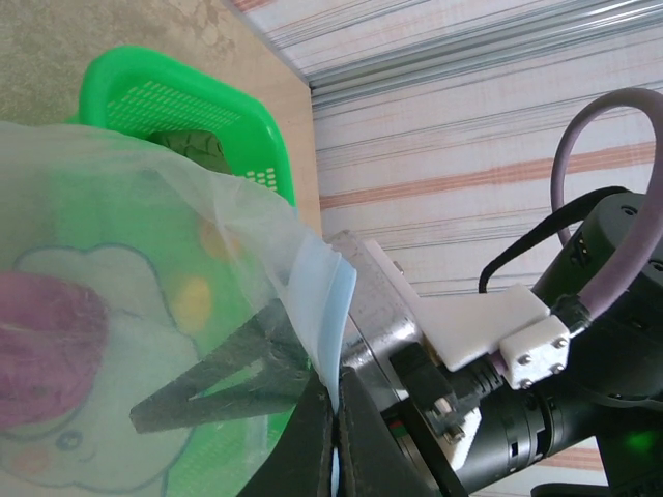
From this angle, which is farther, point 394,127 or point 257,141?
point 394,127

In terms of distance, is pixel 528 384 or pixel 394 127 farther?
pixel 394 127

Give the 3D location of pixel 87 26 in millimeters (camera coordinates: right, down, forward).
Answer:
(-211, -193, 351)

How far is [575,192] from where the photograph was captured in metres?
0.722

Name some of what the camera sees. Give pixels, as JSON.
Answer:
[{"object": "bag", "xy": [155, 207]}, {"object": "blue strip", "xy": [321, 301]}]

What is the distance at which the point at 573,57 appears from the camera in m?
0.730

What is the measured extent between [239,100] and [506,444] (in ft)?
1.185

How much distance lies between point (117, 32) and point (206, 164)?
0.150 meters

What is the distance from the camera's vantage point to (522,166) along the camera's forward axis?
0.755m

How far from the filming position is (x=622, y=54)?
703mm

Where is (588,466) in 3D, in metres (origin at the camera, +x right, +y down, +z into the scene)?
(0.457, 0.386, 0.698)

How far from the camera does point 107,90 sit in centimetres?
25.3

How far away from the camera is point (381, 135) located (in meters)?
0.856

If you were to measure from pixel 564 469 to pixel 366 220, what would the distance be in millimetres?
586

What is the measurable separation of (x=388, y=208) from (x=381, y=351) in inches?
29.86

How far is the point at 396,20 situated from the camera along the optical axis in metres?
0.708

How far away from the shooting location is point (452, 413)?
96mm

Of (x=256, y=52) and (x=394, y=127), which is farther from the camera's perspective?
(x=394, y=127)
